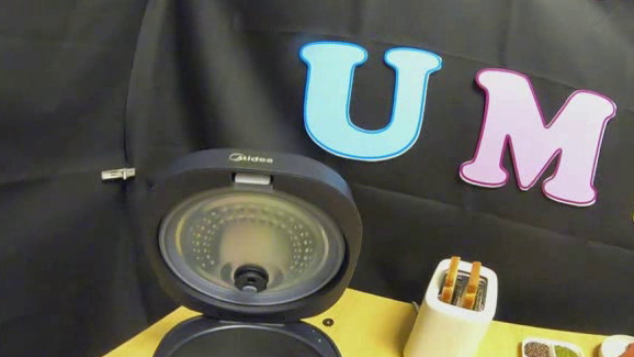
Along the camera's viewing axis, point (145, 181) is 97.5 cm out.
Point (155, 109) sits 96.7 cm from the camera.
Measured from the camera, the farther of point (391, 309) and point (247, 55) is point (247, 55).
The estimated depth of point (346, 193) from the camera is 33.2 cm.
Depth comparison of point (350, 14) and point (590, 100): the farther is point (350, 14).
